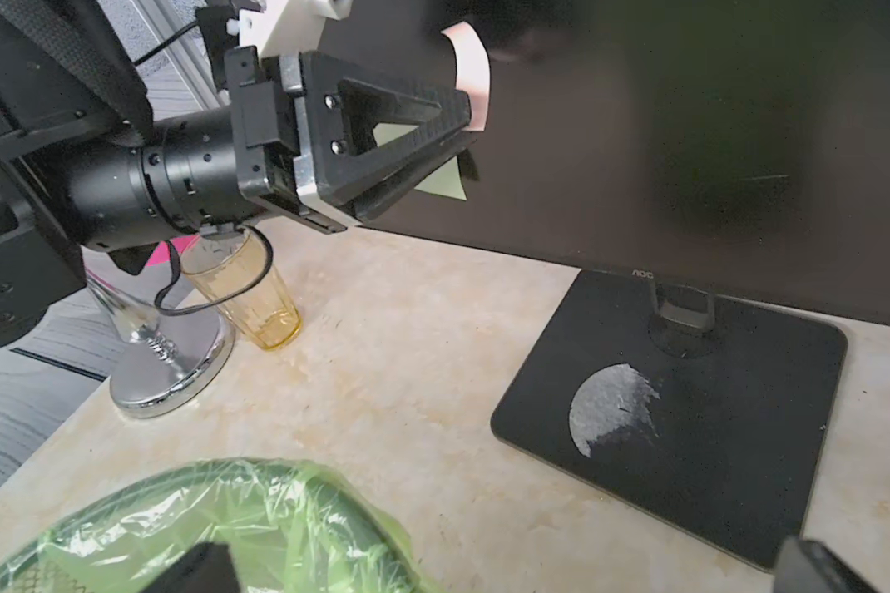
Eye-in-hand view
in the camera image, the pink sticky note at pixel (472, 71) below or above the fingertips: above
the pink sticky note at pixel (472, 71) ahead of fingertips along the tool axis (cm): 24
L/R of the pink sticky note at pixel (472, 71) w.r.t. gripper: left
